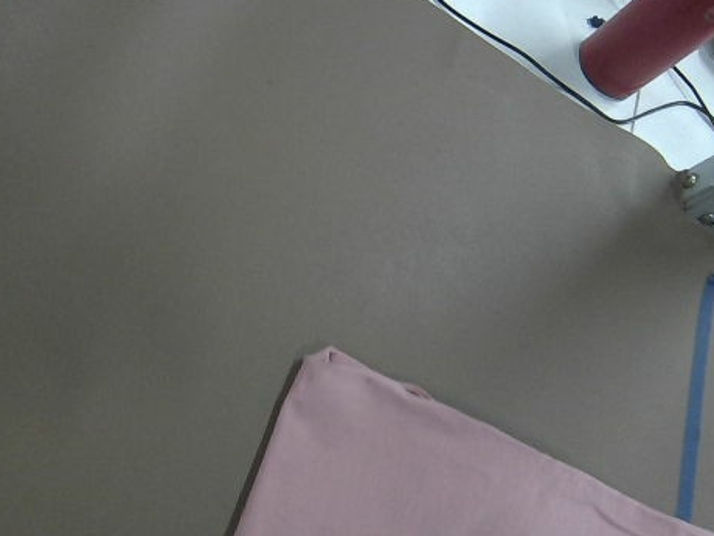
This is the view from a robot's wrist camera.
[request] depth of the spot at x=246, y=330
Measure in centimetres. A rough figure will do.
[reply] 29 cm.
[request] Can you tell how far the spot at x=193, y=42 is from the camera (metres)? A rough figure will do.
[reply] 0.33 m.
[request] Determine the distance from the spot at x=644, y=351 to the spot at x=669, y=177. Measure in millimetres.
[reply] 122 mm.
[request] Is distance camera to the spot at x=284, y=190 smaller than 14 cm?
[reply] No.
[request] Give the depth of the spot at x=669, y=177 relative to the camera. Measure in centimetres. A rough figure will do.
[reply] 45 cm.
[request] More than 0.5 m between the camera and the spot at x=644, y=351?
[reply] No.
